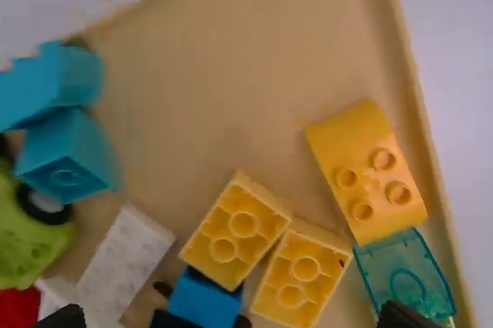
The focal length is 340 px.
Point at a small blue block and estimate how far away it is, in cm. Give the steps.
Location: (207, 301)
Edges: (174, 290), (239, 312)
Span in the image = sqrt((239 - 174)^2 + (312 - 290)^2) = 69 px
Real span: about 3.3 cm
Depth = focal length * real span / span in the image = 340 * 3.3 / 69 = 16.3 cm
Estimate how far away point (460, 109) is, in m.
0.150
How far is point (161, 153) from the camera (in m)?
0.178
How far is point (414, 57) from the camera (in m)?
0.148
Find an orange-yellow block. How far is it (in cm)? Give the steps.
Location: (366, 170)
Edges: (340, 113), (393, 233)
Span in the image = sqrt((393 - 340)^2 + (233 - 113)^2) = 131 px
Real span: about 6.0 cm
Depth = focal length * real span / span in the image = 340 * 6.0 / 131 = 15.6 cm
